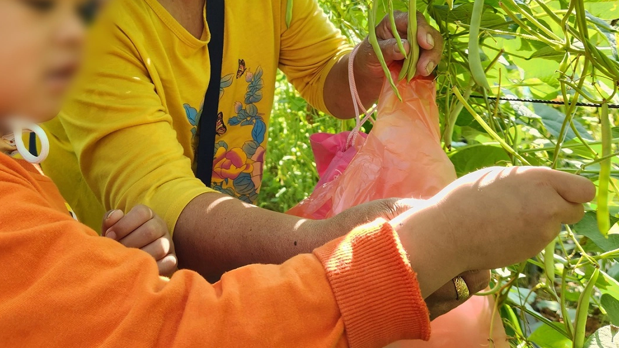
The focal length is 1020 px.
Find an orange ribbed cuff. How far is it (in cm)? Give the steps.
Location: (375, 288)
Endpoints: (353, 230), (394, 340)
Size in pixels = sqrt((394 - 353)**2 + (340 - 230)**2) = 117 px
Real size ~ 8.1 cm
Distance from the camera = focal length * real size / size in pixels = 1020 * 8.1 / 117 = 70.6 cm
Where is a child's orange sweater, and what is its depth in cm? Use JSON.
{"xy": [75, 282], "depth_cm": 67.3}
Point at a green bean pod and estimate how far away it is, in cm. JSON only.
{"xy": [479, 12], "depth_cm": 74.4}
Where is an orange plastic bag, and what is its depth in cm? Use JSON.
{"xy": [410, 176], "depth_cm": 93.8}
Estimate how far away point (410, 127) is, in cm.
96.1
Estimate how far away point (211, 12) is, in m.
1.221
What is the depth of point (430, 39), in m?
0.940
